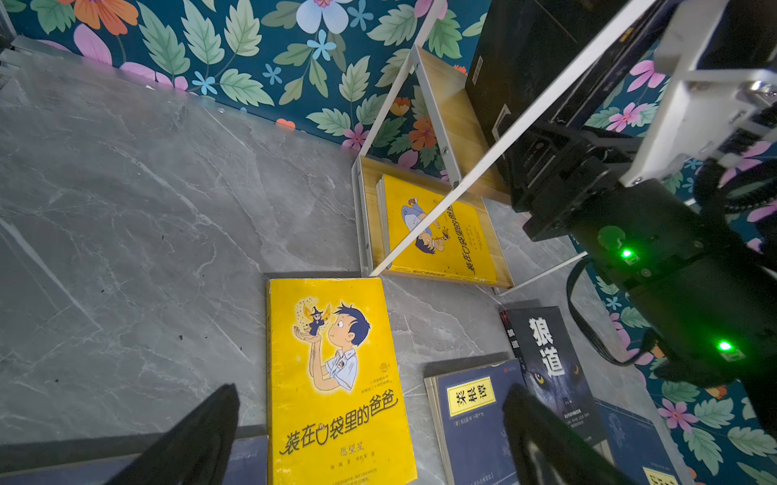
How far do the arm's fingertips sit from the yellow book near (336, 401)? approximately 222 mm
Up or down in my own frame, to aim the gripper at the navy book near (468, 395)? down
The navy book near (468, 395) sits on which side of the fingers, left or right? right
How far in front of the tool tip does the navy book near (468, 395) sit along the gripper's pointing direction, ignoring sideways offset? approximately 175 mm
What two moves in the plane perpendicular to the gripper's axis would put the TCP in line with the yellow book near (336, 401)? left by 36 mm; down by 179 mm
